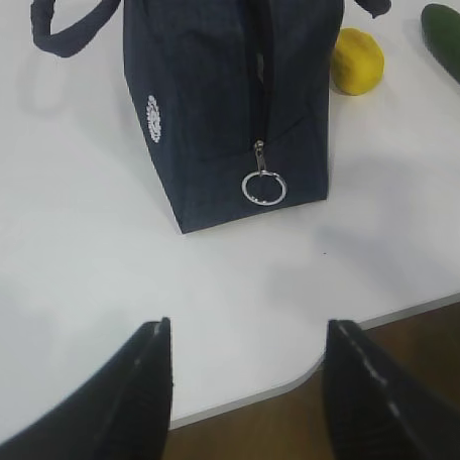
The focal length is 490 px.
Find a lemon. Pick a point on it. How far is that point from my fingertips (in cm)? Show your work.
Where the fingertips would meet: pixel (252, 362), depth ≈ 12.0 cm
Lemon: pixel (359, 62), depth ≈ 41.6 cm
Ahead = object depth - fingertip depth = 41.6 - 12.0 = 29.6 cm
Right of the fingertips ≈ 9.5 cm
Down from the fingertips ≈ -17.2 cm
Total distance = sqrt(ahead^2 + right^2 + down^2) = sqrt(29.6^2 + 9.5^2 + (-17.2)^2) = 35.5 cm
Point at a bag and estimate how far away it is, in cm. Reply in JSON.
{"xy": [225, 105], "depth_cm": 28.2}
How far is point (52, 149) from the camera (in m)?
0.400
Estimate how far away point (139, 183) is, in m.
0.379
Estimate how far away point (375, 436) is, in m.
0.081
